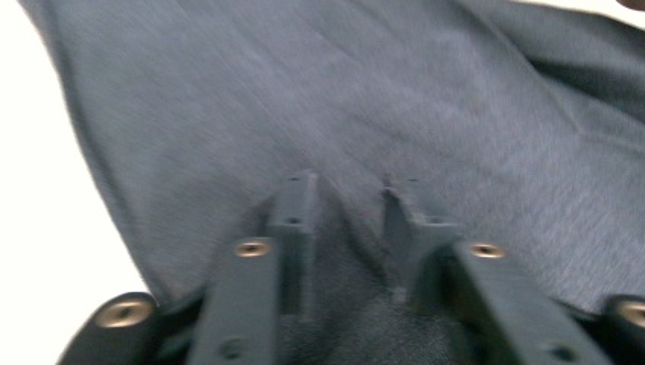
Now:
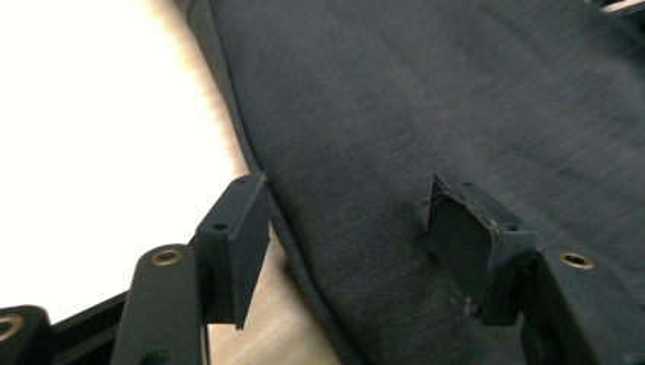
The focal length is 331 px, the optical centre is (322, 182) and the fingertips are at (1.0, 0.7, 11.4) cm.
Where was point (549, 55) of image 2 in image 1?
[397, 29]
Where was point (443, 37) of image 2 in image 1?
[298, 20]
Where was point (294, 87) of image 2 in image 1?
[132, 80]
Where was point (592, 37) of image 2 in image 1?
[434, 9]
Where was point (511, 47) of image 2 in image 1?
[364, 25]
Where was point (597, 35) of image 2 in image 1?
[437, 8]
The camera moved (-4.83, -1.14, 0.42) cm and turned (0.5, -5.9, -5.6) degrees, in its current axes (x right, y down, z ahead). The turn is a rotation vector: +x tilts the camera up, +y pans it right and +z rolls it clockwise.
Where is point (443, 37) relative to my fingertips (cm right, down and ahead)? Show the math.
In image 1: (298, 20)
Lens distortion: small
Without the rotation = (298, 20) rotated by (-0.5, 5.9, 5.6) degrees = (348, 24)
Parallax in x = 348 - 443 = -95 px
Pixels from centre = 348 - 322 = 26 px
Depth = (focal length * move right - pixels from centre * move ahead) / parallax = (331 * (-4.83) - 26 * 0.42) / (-95) = (-1598.73 - 10.92) / (-95) = -1609.65 / (-95) = 16.9 cm
Right of the camera = (x - centre x) * depth / focal length = (443 - 322) * 16.9 / 331 = 6.2 cm
Down from the camera = (y - centre y) * depth / focal length = (37 - 182) * 16.9 / 331 = -7.4 cm
From the fingertips = (right, down, depth) - fingertips = (6.2, -7.4, 16.9) - (1.0, 0.7, 11.4) = (5.2, -8.1, 5.5) cm
Would the fingertips close on that exact spot? no
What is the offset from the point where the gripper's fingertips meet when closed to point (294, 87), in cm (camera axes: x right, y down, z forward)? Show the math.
In image 1: (132, 80)
Lens distortion: small
Without the rotation = (132, 80) rotated by (-0.5, 5.9, 5.6) degrees = (185, 73)
Parallax in x = 185 - 294 = -109 px
Pixels from centre = 185 - 322 = -137 px
Depth = (focal length * move right - pixels from centre * move ahead) / parallax = (331 * (-4.83) - (-137) * 0.42) / (-109) = (-1598.73 - (-57.54)) / (-109) = -1541.19 / (-109) = 14.1 cm
Right of the camera = (x - centre x) * depth / focal length = (294 - 322) * 14.1 / 331 = -1.2 cm
Down from the camera = (y - centre y) * depth / focal length = (87 - 182) * 14.1 / 331 = -4.0 cm
From the fingertips = (right, down, depth) - fingertips = (-1.2, -4.0, 14.1) - (1.0, 0.7, 11.4) = (-2.2, -4.7, 2.7) cm
Would the fingertips close on that exact spot? no
